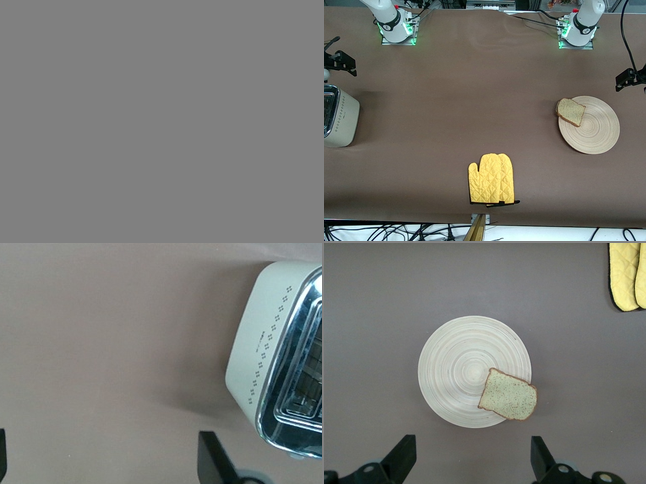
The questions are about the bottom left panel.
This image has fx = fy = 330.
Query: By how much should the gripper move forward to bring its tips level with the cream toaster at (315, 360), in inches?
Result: 10.2 inches
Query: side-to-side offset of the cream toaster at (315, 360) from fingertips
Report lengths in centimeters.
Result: 26.1 centimeters right
